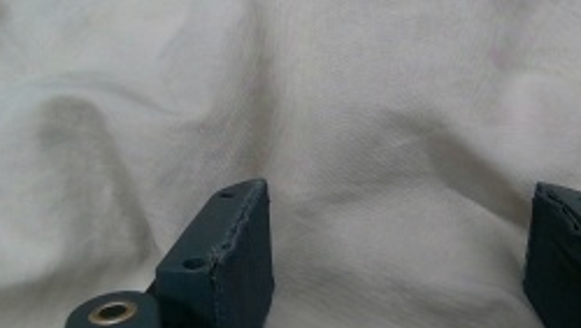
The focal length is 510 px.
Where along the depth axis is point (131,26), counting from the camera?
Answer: It's about 184 millimetres away.
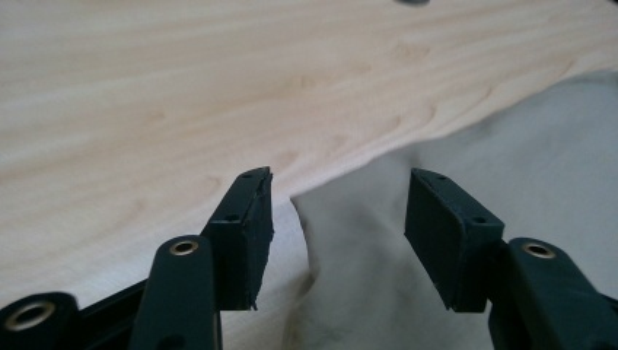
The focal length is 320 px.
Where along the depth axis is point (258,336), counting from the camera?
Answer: It's about 142 millimetres away.
